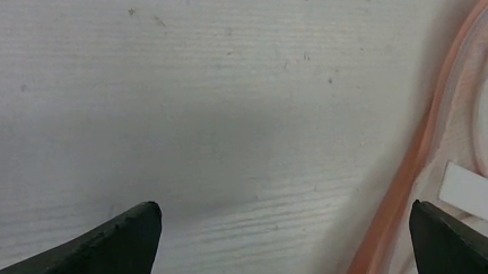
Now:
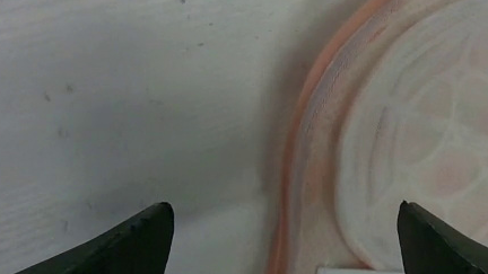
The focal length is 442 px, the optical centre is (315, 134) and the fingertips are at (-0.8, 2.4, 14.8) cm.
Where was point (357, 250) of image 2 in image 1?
[479, 159]
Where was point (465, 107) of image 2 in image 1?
out of view
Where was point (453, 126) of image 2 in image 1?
out of view
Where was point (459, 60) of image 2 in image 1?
out of view
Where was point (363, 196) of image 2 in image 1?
out of view
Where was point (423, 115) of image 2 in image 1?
out of view
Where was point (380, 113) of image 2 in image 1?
out of view
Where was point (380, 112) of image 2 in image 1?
out of view
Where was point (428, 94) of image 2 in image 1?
out of view
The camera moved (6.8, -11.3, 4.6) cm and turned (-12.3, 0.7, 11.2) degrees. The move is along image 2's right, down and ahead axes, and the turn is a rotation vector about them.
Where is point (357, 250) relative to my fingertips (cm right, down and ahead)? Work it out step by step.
Match in image 1: (479, 159)
Lens distortion: small
With the camera's turn undone = (479, 159) rotated by (12.3, -0.7, -11.2) degrees = (468, 32)
Parallax in y = 32 - 250 = -218 px
Pixels from centre = 32 - 134 = -102 px
Depth = (focal length * move down - pixels from centre * move ahead) / parallax = (442 * (-11.3) - (-102) * 4.6) / (-218) = (-4994.6 - (-469.2)) / (-218) = -4525.4 / (-218) = 20.8 cm
Right of the camera = (x - centre x) * depth / focal length = (357 - 315) * 20.8 / 442 = 2.0 cm
Down from the camera = (y - centre y) * depth / focal length = (250 - 134) * 20.8 / 442 = 5.5 cm
Offset = (right, down, depth) - fingertips = (2.0, 5.5, 20.8) - (-0.8, 2.4, 14.8) = (2.8, 3.1, 6.0) cm
Would closing now pinch that exact spot? no
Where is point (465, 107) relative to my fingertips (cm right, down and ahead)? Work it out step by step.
Match in image 1: out of view, so can't triangulate
Depth by eye: about 22.3 cm
Right of the camera = (x - centre x) * depth / focal length = (465 - 315) * 22.3 / 442 = 7.6 cm
Down from the camera = (y - centre y) * depth / focal length = (107 - 134) * 22.3 / 442 = -1.4 cm
Offset = (right, down, depth) - fingertips = (7.6, -1.4, 22.3) - (-0.8, 2.4, 14.8) = (8.4, -3.8, 7.5) cm
Would closing now pinch that exact spot? no
